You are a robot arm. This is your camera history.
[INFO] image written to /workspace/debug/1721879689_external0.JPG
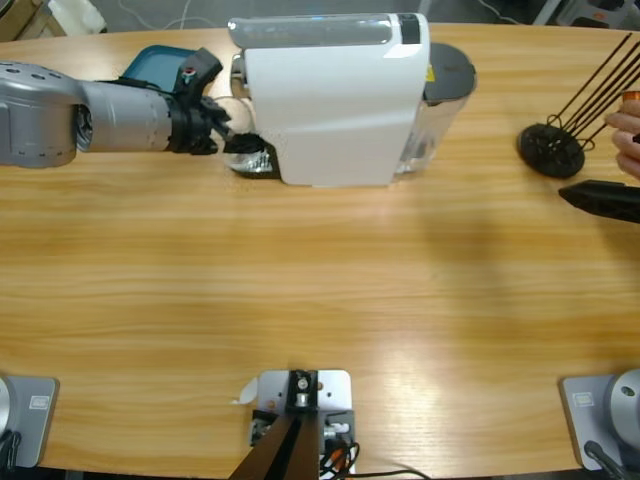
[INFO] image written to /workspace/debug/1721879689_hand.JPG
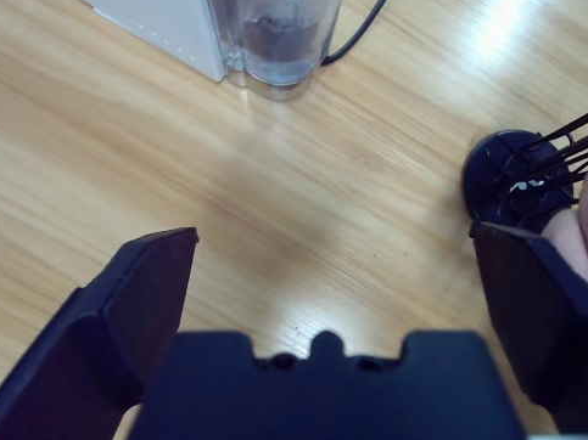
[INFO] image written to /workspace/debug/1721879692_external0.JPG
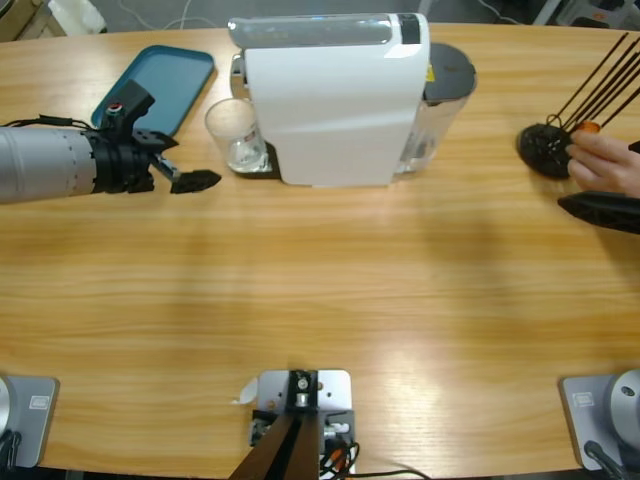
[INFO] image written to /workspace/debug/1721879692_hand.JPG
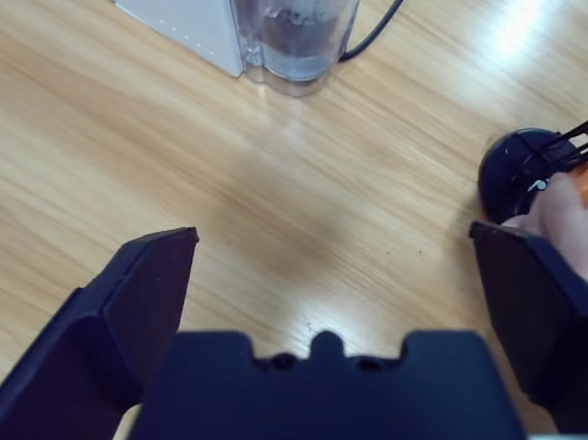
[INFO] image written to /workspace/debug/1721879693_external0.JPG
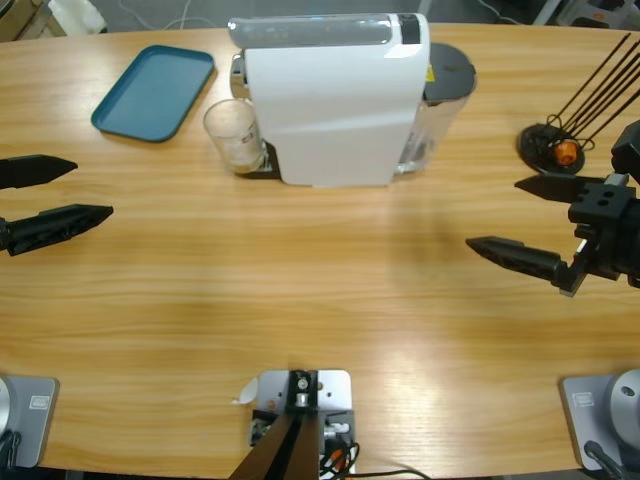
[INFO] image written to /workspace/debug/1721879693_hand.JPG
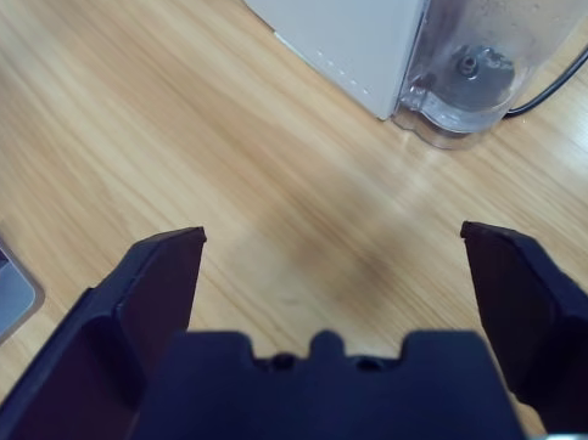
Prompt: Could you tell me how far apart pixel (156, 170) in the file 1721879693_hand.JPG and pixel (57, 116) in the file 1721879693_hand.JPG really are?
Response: 9.9 centimetres

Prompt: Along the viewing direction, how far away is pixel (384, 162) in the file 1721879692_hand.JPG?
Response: 32.5 centimetres

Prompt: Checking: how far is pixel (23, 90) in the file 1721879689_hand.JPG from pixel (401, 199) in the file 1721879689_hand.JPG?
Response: 33.1 centimetres

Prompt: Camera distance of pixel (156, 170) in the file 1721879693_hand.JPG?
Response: 29.3 centimetres

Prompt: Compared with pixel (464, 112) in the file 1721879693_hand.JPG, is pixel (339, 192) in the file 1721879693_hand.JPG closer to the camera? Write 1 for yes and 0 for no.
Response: 0

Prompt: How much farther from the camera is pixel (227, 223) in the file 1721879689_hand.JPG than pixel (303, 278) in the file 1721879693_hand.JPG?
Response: 5.4 centimetres

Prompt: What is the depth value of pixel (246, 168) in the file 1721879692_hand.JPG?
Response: 32.0 centimetres

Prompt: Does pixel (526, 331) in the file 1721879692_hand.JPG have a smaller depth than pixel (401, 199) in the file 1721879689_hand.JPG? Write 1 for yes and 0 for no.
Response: 1

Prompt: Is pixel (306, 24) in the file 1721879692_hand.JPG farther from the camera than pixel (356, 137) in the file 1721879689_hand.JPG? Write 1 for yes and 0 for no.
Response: 0

